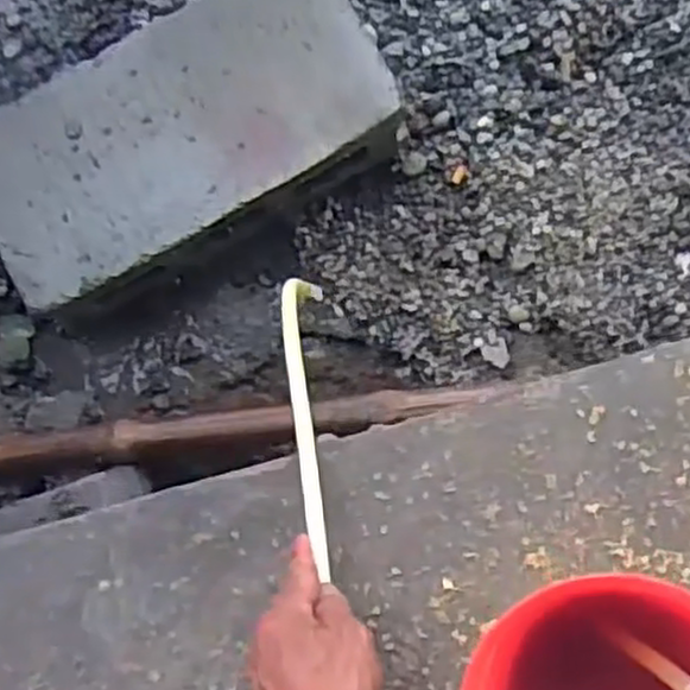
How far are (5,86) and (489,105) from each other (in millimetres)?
513

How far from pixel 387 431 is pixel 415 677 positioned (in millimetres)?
161

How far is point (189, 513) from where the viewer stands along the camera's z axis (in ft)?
2.003

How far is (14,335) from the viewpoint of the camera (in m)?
0.964

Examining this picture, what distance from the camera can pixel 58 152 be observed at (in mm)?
848

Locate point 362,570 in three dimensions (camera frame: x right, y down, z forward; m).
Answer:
(0.012, 0.149, 0.581)

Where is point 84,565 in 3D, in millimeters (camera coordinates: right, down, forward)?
(-180, 153, 616)

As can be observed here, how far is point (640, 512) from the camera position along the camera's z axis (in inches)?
21.69

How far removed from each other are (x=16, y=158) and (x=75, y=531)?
1.309 feet

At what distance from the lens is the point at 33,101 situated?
843 millimetres

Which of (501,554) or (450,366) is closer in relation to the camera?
(501,554)

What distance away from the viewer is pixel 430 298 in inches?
35.44

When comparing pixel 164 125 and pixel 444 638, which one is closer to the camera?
pixel 444 638

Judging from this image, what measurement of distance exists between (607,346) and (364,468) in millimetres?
393

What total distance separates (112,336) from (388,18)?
1.409 feet

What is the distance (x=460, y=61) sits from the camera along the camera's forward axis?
0.901 metres

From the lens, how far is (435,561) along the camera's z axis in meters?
0.574

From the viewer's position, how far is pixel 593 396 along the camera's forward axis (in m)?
0.565

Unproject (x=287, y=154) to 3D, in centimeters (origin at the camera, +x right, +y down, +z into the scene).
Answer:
(-5.2, -17.4, 82.8)

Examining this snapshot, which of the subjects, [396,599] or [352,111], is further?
[352,111]

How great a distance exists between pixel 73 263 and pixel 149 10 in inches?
11.29
